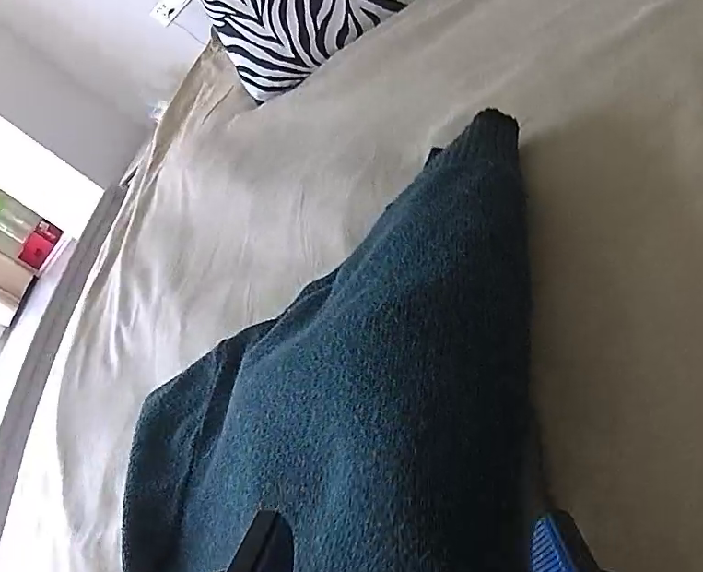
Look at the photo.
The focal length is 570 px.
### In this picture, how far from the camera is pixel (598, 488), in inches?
7.2 inches

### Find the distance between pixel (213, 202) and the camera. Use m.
0.699 meters

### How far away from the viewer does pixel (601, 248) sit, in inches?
9.8 inches

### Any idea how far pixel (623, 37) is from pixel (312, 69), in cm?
45.7 centimeters

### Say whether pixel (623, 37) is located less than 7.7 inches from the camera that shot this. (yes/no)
No

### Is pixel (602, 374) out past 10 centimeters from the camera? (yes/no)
Yes

